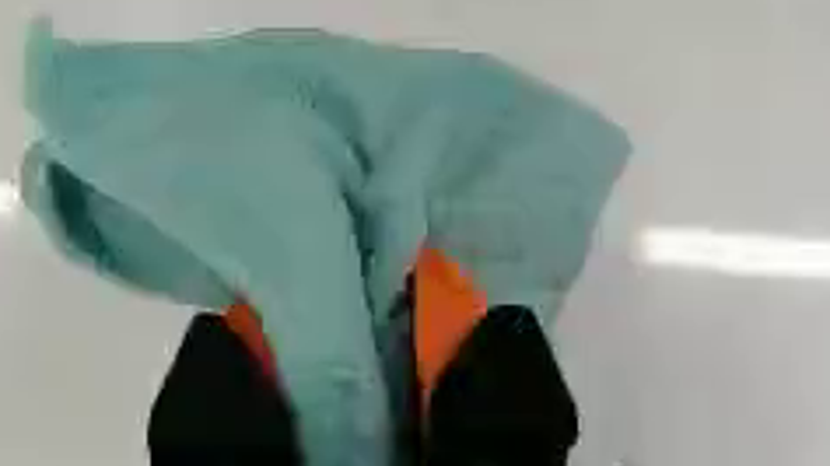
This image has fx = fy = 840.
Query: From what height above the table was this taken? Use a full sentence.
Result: The lens's height over the table is 339 mm.
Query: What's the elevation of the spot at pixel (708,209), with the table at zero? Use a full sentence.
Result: The spot at pixel (708,209) is 0 mm above the table.
